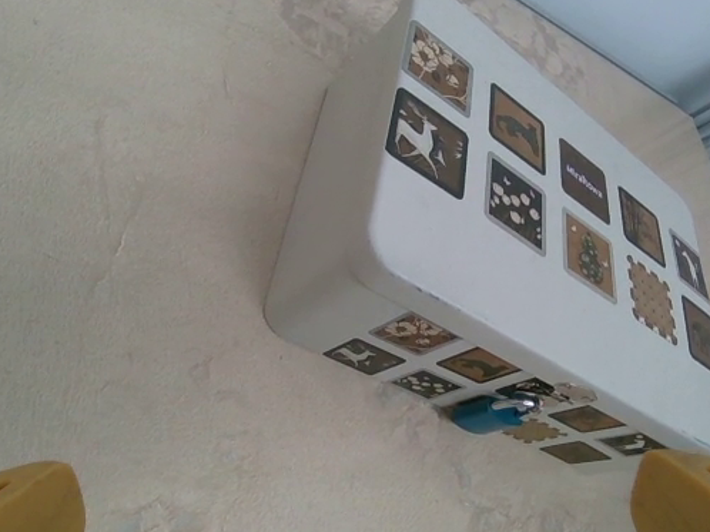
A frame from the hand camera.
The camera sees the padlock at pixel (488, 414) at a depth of 0.26m.
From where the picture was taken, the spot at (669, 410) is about 0.26m away.
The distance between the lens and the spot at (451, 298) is 0.20m.
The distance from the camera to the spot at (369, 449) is 0.25m.
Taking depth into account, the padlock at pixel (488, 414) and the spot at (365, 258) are 0.12m apart.
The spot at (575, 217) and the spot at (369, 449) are 0.15m apart.
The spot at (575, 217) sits 0.27m from the camera.
